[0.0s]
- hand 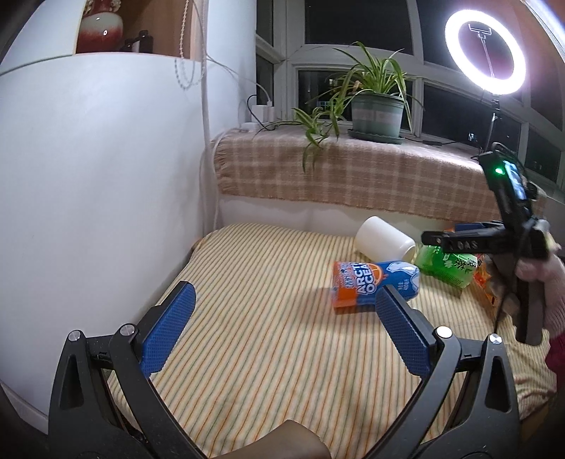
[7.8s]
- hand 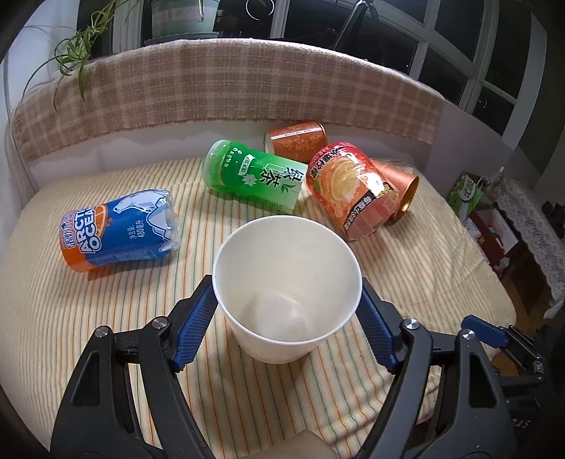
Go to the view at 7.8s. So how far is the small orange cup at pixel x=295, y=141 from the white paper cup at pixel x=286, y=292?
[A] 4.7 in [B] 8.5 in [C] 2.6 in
B
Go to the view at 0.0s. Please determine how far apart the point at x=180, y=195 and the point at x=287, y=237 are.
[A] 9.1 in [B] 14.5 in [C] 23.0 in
A
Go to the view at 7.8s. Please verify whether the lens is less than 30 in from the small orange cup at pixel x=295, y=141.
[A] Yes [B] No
A
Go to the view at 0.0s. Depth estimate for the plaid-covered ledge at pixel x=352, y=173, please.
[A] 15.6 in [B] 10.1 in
A
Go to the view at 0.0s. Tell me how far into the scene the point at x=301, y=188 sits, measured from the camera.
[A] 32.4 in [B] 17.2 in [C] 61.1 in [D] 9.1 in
B
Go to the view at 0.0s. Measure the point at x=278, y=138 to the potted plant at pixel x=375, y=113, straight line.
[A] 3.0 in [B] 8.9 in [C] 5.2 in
B
